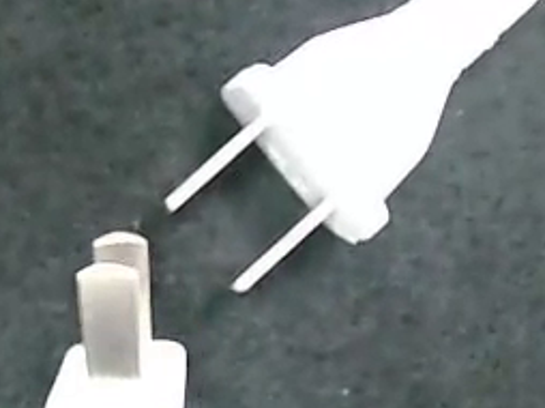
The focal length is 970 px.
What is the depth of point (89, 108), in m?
0.12
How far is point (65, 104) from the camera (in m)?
0.12
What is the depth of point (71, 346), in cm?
12.1
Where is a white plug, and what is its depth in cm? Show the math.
Position in the image: (342, 114)
Edges: (323, 35), (400, 181)
Apparent span = sqrt((400 - 323)**2 + (181 - 35)**2) = 165 px
True span ~ 1.9 cm
Distance from the camera = focal length * true span / apparent span = 970 * 1.9 / 165 = 11.2 cm
